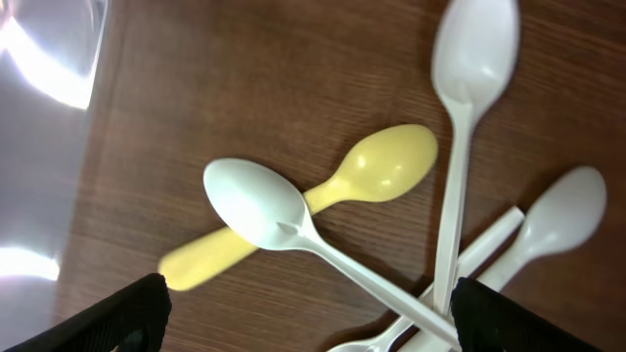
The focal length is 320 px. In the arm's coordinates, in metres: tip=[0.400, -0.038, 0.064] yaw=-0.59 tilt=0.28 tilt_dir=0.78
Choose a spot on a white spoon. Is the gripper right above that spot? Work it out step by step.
White spoon: at (563, 216)
Going straight down, the gripper lands at: (303, 224)
Offset right in the image ≈ 0.135 m
Offset up in the image ≈ 0.003 m
Image right, in the arm's axes = (cos(yaw), sin(yaw)) = (cos(-0.59), sin(-0.59)) = (0.831, -0.556)
Image up, in the arm's axes = (-sin(yaw), cos(yaw)) = (0.556, 0.831)
Move = offset right × image right + offset up × image up = 0.135 × (0.831, -0.556) + 0.003 × (0.556, 0.831) = (0.114, -0.073) m
New position = tip + move = (0.400, -0.038) + (0.114, -0.073) = (0.514, -0.111) m
Length of the move = √(0.114² + (-0.073)²) = 0.135 m
Lined up (within 0.02 m)? 0.135 ≥ 0.02, so no
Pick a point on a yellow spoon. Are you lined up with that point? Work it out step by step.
Yellow spoon: at (387, 162)
Going straight down, the gripper lands at: (303, 224)
Offset right in the image ≈ 0.042 m
Offset up in the image ≈ 0.031 m
Image right, in the arm's axes = (cos(yaw), sin(yaw)) = (cos(-0.59), sin(-0.59)) = (0.831, -0.556)
Image up, in the arm's axes = (-sin(yaw), cos(yaw)) = (0.556, 0.831)
Move = offset right × image right + offset up × image up = 0.042 × (0.831, -0.556) + 0.031 × (0.556, 0.831) = (0.052, 0.002) m
New position = tip + move = (0.400, -0.038) + (0.052, 0.002) = (0.452, -0.036) m
Length of the move = √(0.052² + 0.002²) = 0.052 m
Lined up (within 0.02 m)? 0.052 ≥ 0.02, so no
